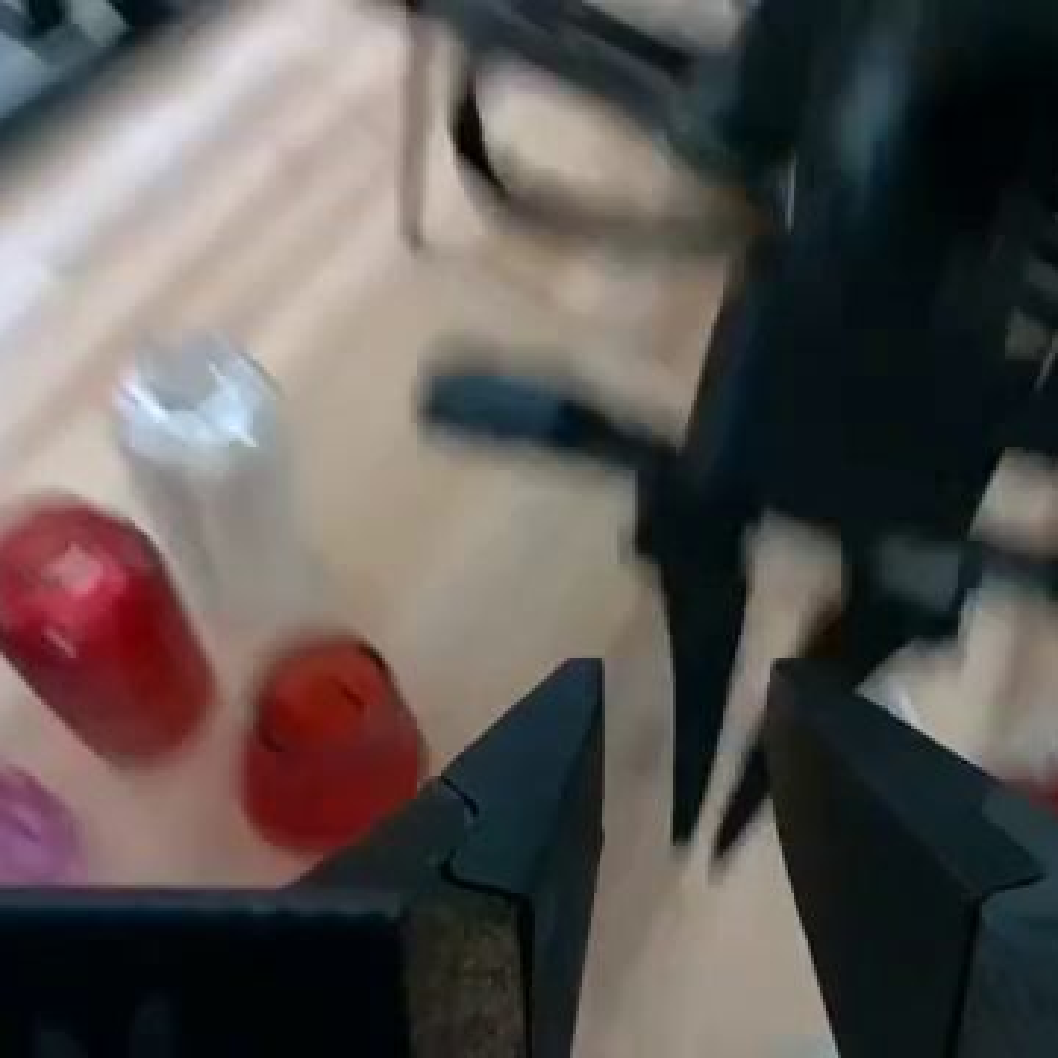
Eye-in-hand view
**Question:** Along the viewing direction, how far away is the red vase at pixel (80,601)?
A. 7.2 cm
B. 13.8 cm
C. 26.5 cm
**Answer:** C.

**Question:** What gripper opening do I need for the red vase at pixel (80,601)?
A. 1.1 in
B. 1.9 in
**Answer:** B.

